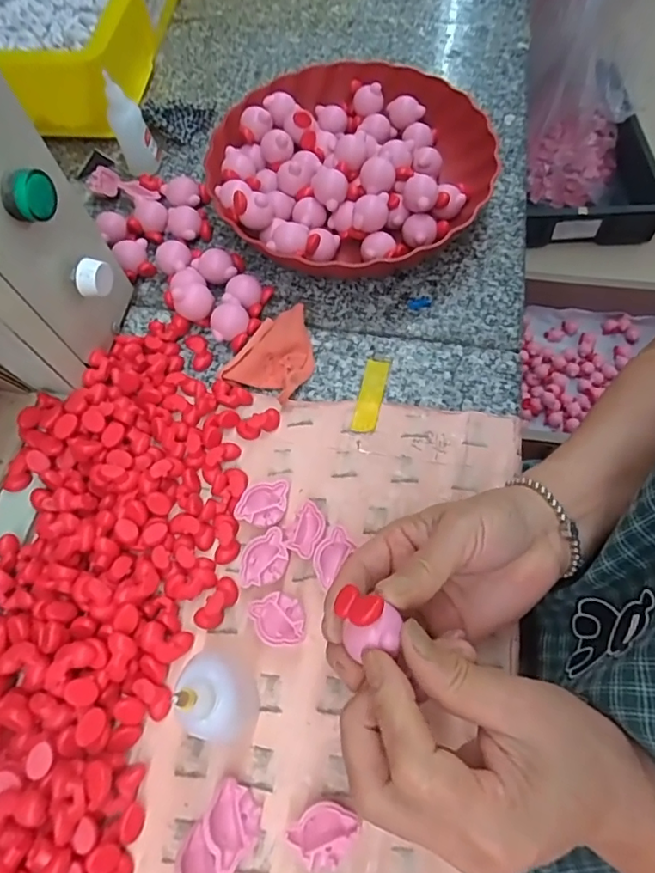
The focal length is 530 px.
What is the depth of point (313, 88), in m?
0.44
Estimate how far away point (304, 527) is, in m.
0.33
